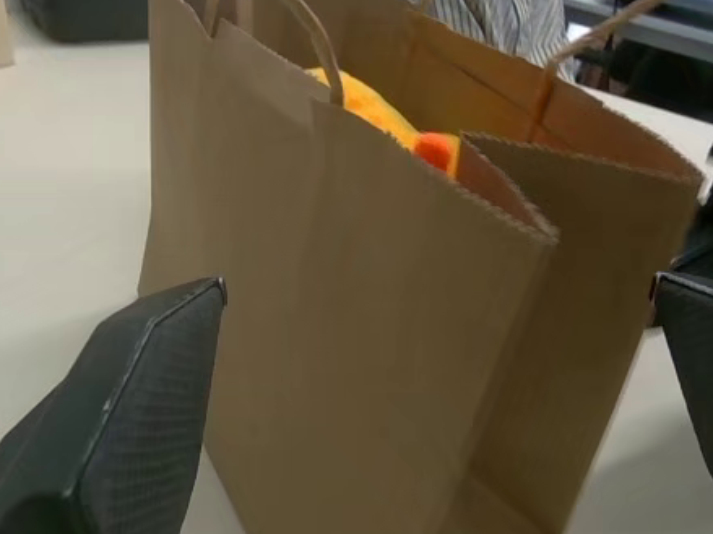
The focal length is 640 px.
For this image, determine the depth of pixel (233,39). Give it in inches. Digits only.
7.1
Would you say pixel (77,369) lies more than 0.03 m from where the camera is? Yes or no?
yes
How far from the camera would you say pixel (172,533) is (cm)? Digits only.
7.7
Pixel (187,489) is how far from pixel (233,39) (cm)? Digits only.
13.6
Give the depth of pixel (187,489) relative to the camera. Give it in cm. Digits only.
8.2
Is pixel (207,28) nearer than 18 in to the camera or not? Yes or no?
yes
